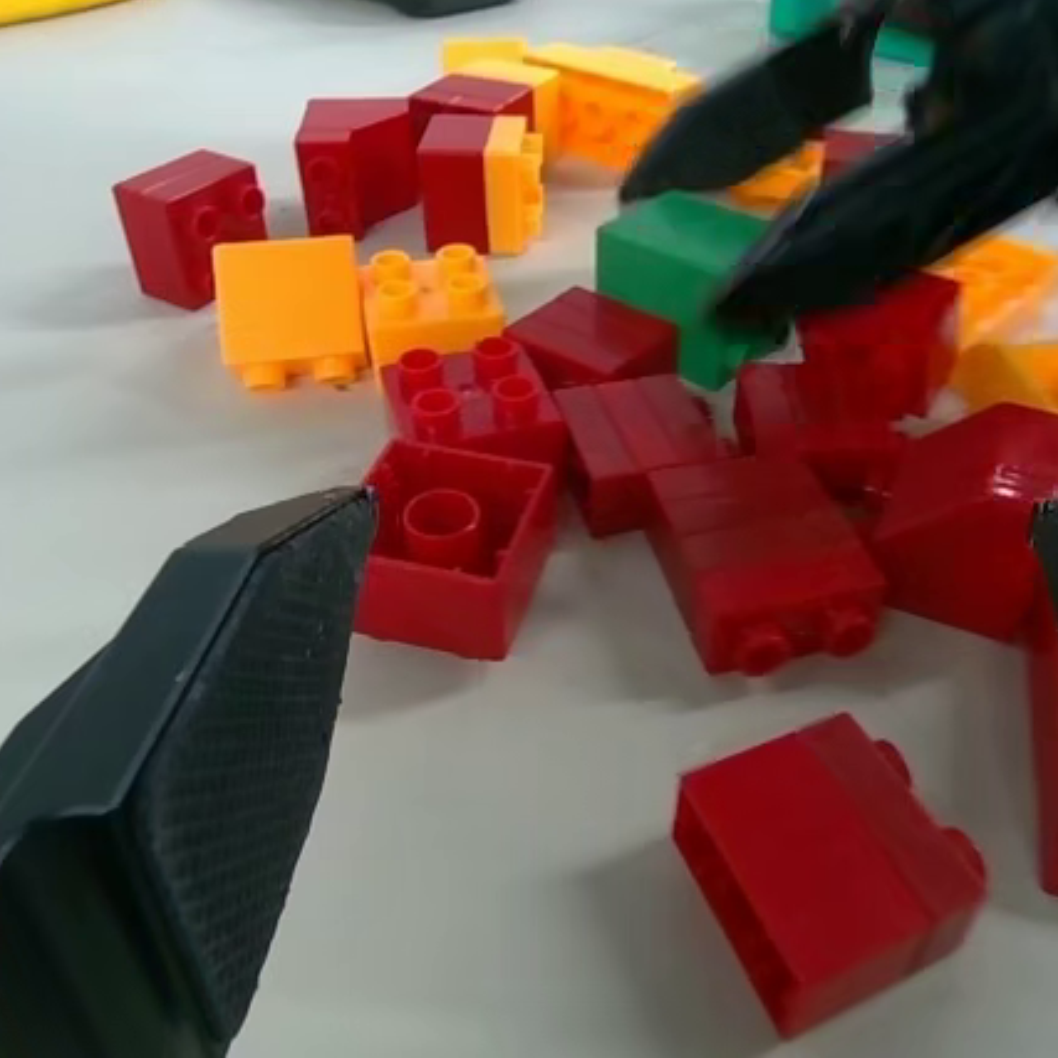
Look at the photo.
### What does the red brick measure across?
around 3.4 cm

